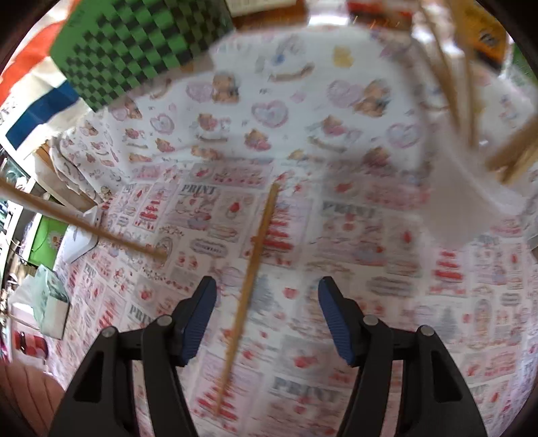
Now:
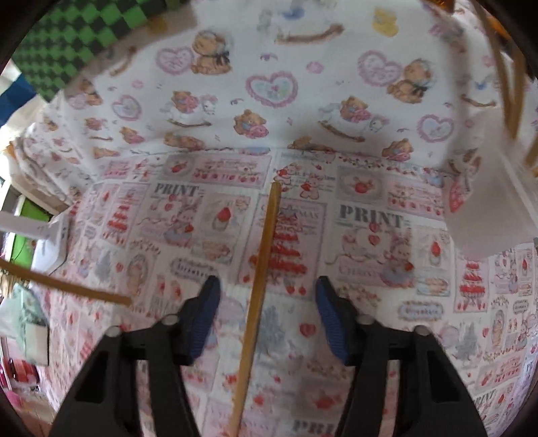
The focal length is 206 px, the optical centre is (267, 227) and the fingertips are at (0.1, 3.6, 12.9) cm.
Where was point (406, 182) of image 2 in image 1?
[383, 182]
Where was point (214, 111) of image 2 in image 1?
[229, 130]
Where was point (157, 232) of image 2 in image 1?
[182, 220]
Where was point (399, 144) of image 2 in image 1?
[374, 151]
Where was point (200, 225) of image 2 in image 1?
[216, 215]
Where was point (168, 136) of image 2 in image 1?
[195, 148]
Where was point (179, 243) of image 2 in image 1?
[199, 228]
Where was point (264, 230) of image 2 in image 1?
[262, 218]
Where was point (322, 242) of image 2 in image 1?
[307, 227]
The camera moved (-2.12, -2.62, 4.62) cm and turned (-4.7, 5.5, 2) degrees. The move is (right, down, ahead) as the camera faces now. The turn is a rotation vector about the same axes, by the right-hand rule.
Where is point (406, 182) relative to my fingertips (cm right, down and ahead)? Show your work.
Same point in image 1: (383, 182)
Lens distortion: too large to triangulate
Depth ≈ 14.7 cm
Right of the camera ≈ 12.1 cm
Down from the camera ≈ -3.9 cm
From the fingertips = (right, down, depth) - fingertips = (12.1, -3.9, 14.7) - (0.1, 3.6, 12.9) = (12.0, -7.5, 1.8) cm
Between the fingers? no
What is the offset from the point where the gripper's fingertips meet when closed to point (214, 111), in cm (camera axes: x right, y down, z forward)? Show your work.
Same point in image 1: (229, 130)
Lens distortion: too large to triangulate
Depth ≈ 14.3 cm
Right of the camera ≈ -4.3 cm
Down from the camera ≈ -9.3 cm
From the fingertips = (right, down, depth) - fingertips = (-4.3, -9.3, 14.3) - (0.1, 3.6, 12.9) = (-4.4, -12.9, 1.4) cm
Between the fingers? no
